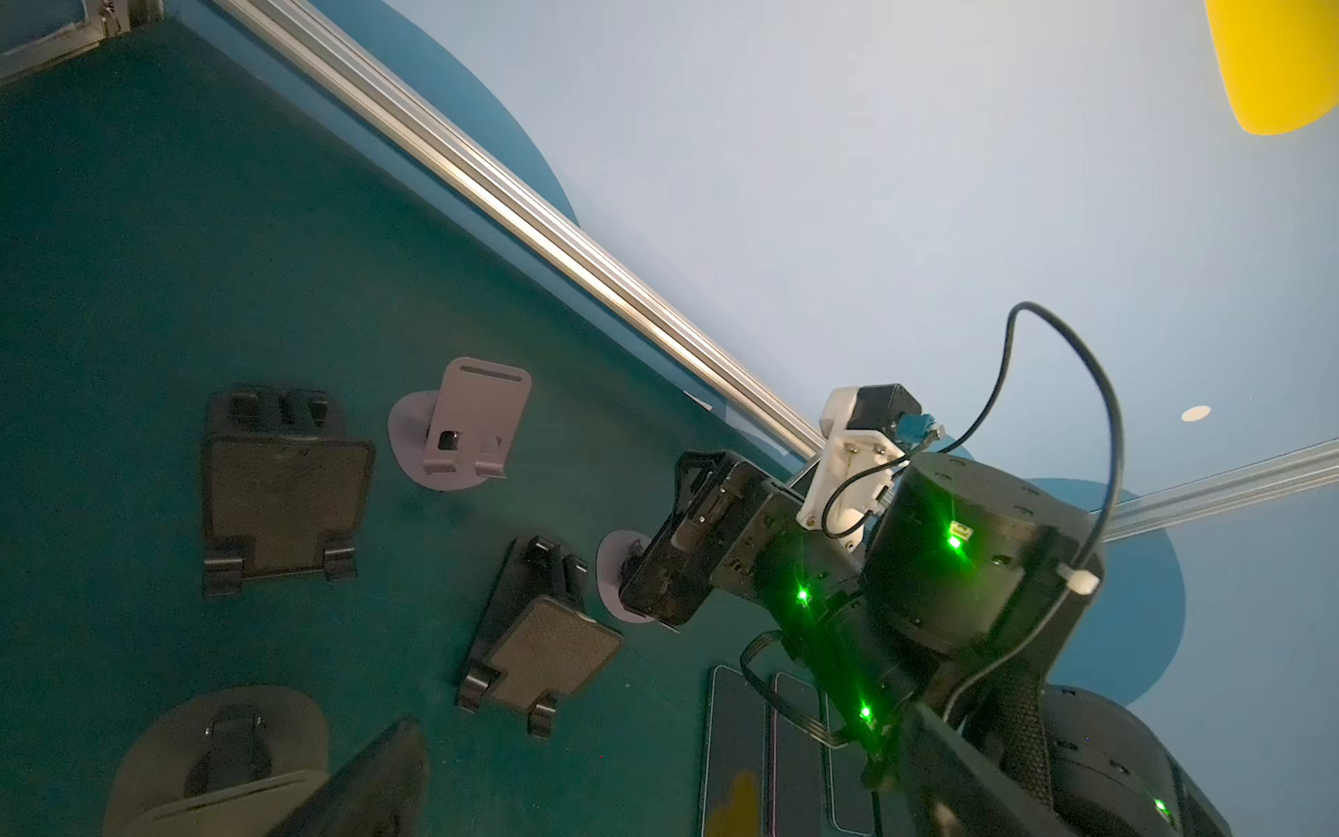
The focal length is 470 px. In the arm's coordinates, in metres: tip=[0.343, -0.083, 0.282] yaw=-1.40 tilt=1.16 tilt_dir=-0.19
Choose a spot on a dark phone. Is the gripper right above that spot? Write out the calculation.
Dark phone: pixel (736, 707)
Where the gripper would land: (360, 770)
Gap right in the image ≈ 0.315 m
Gap up in the image ≈ 0.049 m
Image right, in the arm's axes = (cos(yaw), sin(yaw)) = (cos(-1.40), sin(-1.40)) = (0.170, -0.985)
Image up, in the arm's axes = (-sin(yaw), cos(yaw)) = (0.985, 0.170)
Move = gap right × image right + gap up × image up = 0.315 × (0.170, -0.985) + 0.049 × (0.985, 0.170) = (0.102, -0.302) m
Goal = tip + move = (0.343, -0.083) + (0.102, -0.302) = (0.445, -0.385) m
Distance to move = √(0.102² + (-0.302)²) = 0.319 m
Lined up (within 0.02 m)? 0.319 ≥ 0.02, so no
